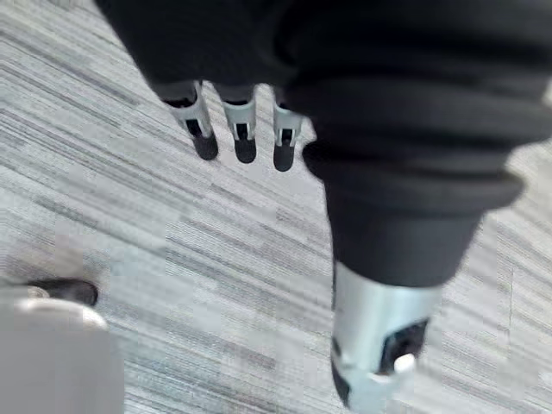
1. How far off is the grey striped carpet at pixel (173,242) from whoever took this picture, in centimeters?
It's roughly 49 cm from the lens.
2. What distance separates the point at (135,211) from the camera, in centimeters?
The camera is 49 cm from the point at (135,211).
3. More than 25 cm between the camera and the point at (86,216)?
yes
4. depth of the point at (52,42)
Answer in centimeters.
That's 52 cm.
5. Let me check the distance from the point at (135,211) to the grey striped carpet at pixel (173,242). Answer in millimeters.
Close to 91 mm.
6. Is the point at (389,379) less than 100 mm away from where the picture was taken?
yes
